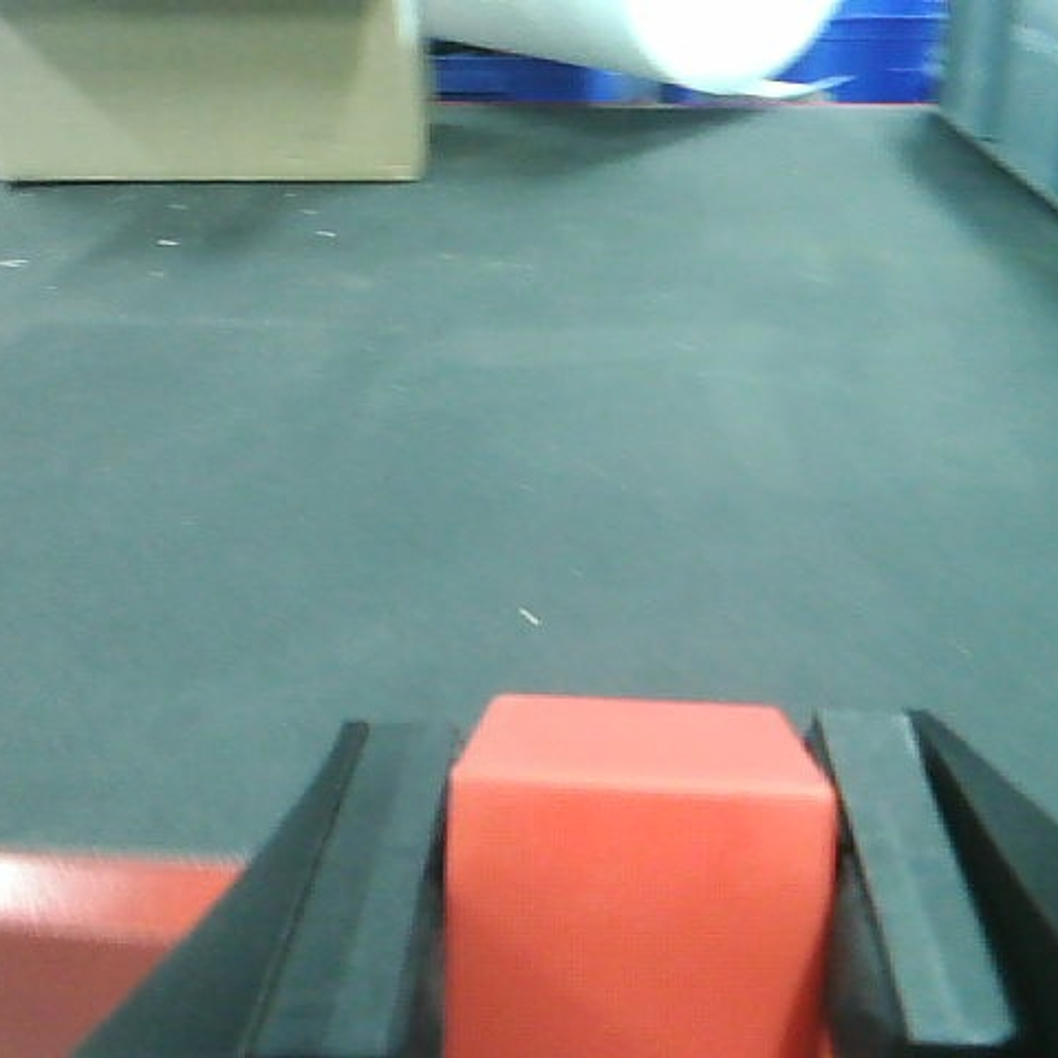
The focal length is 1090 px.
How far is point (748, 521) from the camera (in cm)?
61.2
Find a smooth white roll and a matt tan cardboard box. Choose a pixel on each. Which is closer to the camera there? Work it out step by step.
Smooth white roll: pixel (713, 45), depth ≈ 122.8 cm
Matt tan cardboard box: pixel (84, 89), depth ≈ 109.1 cm
Compare the depths: 109.1 < 122.8
Closer: matt tan cardboard box
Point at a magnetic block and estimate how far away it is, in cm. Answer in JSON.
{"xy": [644, 847], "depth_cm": 9.0}
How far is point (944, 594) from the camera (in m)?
0.55
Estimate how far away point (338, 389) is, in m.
0.76
